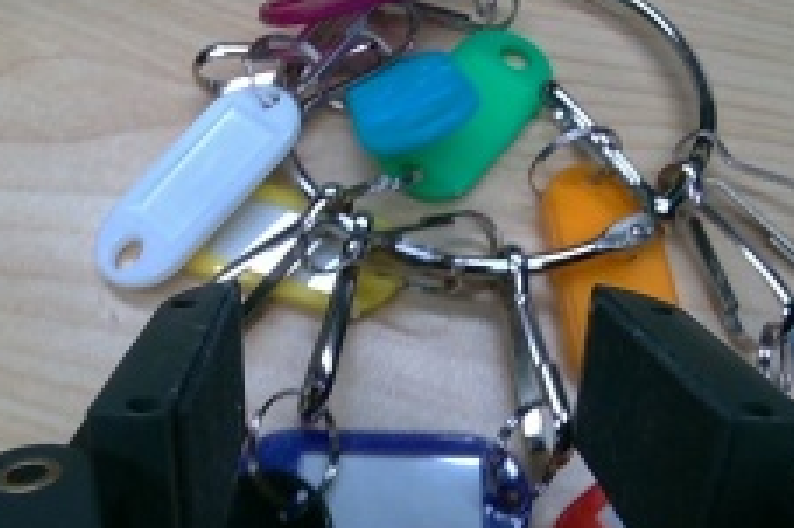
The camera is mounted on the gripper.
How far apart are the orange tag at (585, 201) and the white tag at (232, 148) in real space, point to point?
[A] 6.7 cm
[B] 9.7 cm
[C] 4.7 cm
[A]
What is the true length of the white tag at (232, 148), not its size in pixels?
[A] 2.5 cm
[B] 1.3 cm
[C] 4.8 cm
[C]
